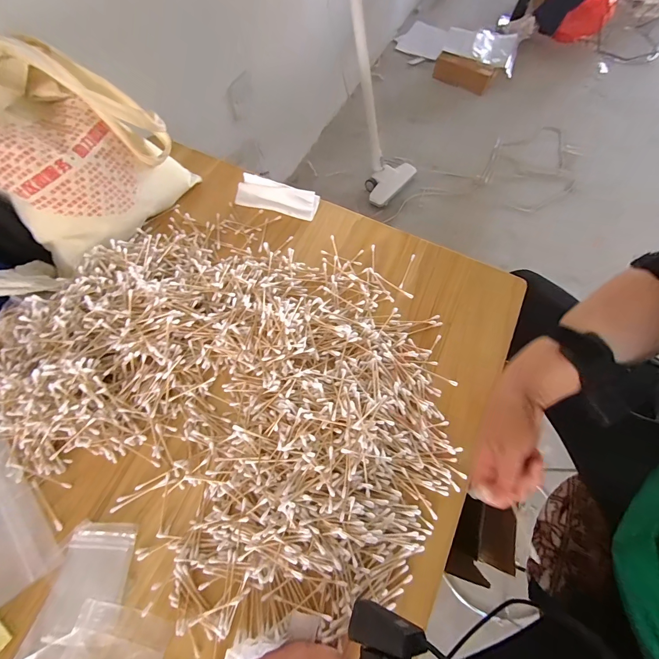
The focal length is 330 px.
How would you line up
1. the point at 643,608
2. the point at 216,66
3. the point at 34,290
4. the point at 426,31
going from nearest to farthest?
the point at 643,608 → the point at 34,290 → the point at 216,66 → the point at 426,31

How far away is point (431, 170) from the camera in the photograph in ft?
4.346

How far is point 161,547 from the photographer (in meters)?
0.402

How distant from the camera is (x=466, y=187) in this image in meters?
1.287

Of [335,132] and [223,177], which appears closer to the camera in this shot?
[223,177]

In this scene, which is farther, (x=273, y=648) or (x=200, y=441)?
(x=200, y=441)

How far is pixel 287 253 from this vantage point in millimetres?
554

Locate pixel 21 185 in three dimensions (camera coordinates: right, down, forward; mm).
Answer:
(-404, -189, 428)

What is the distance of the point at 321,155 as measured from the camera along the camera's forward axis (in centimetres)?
133.5

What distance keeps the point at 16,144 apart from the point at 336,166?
112.1 cm

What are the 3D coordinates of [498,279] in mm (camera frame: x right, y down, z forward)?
(292, -87, 565)

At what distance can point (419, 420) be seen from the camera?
446 mm

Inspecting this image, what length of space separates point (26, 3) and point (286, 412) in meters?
1.291

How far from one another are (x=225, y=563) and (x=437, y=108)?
1.813 meters

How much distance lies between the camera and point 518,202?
1.284m

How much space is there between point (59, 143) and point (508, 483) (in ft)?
2.275

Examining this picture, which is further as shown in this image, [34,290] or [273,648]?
[34,290]

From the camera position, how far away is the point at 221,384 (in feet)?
1.552

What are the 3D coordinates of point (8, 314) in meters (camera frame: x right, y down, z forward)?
(-0.458, -0.022, 0.467)

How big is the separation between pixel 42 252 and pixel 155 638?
549 mm

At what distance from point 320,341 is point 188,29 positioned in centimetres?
104.3

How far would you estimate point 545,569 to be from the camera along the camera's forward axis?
0.457 metres

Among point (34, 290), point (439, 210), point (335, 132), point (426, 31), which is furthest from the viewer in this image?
point (426, 31)
